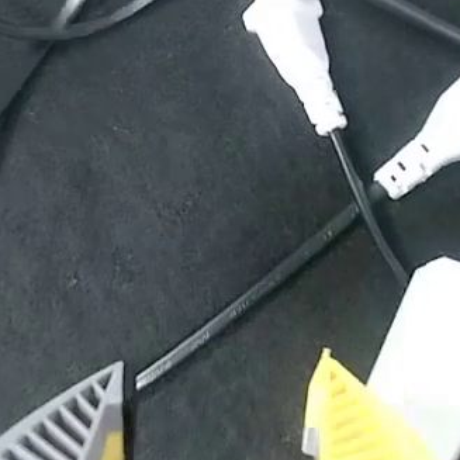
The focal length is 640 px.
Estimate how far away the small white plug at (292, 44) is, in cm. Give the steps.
Physical size ≈ 1.6 cm
Opposite edges: (271, 59), (320, 26)
Size in pixels = sqrt((320 - 271)^2 + (59 - 26)^2) = 59 px
Depth = focal length * physical size / size in pixels = 640 * 1.6 / 59 = 17.4 cm
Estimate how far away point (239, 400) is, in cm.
18.3
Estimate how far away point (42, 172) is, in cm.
21.0
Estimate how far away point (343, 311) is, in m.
0.178
